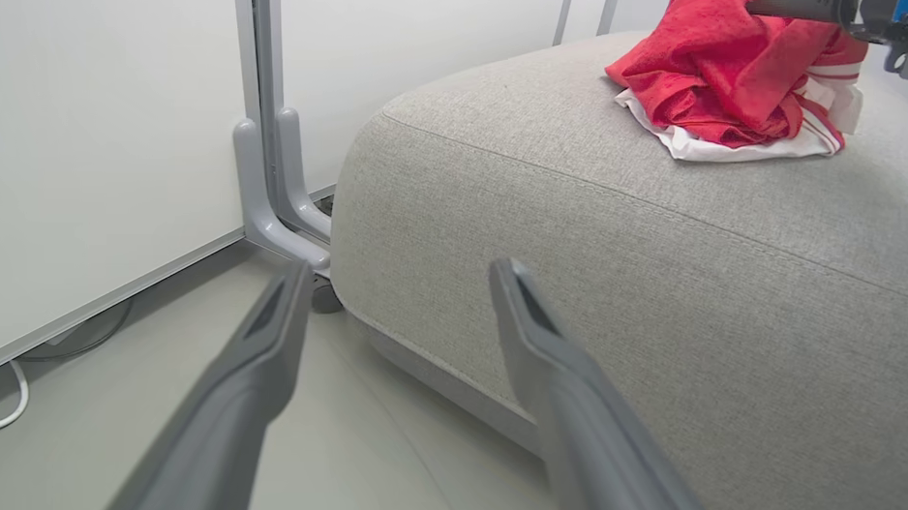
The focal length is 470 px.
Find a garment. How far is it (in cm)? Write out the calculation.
Location: (736, 75)
Endpoints: (667, 8), (829, 154)
Span in the image = √((829 - 667)² + (154 - 8)²) = 218 px
Physical span ≈ 16.5 cm
Depth = focal length × physical span / span in the image = 470 × 16.5 / 218 = 35.6 cm
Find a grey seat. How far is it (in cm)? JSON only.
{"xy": [791, 297], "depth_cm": 27.8}
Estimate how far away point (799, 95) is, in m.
0.355
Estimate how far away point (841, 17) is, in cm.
28.2
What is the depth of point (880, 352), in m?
0.256
